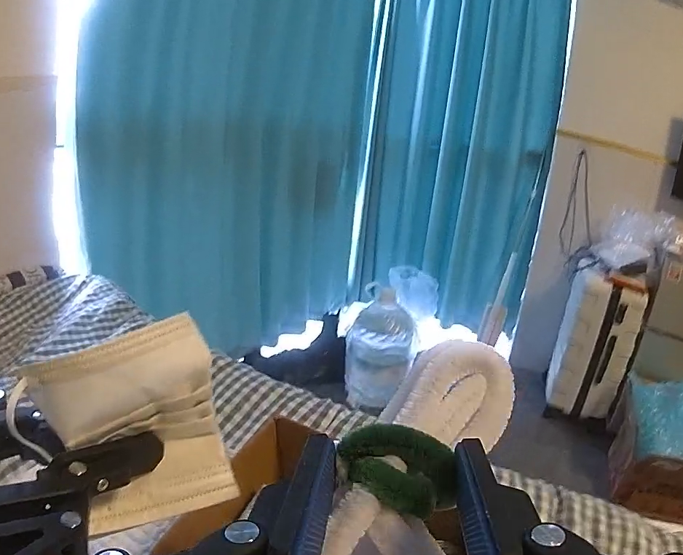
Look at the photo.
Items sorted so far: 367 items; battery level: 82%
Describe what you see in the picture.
Black grippers hold a pale face mask and a fuzzy white and green object over a checkered bed with a cardboard box, in a room with teal curtains, a large clear bottle and a white suitcase.
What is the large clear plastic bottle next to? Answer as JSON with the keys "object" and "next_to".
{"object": "large clear plastic bottle", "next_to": "teal curtains"}
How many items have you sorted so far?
367 items
The cardboard box at (258, 465) or point (602, 221), which one's closer?
cardboard box at (258, 465)
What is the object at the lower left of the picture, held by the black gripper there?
It is a pale pleated face mask with an ear loop.
Point (382, 21) or the face mask at (132, 382): which one is farther away from the camera?
point (382, 21)
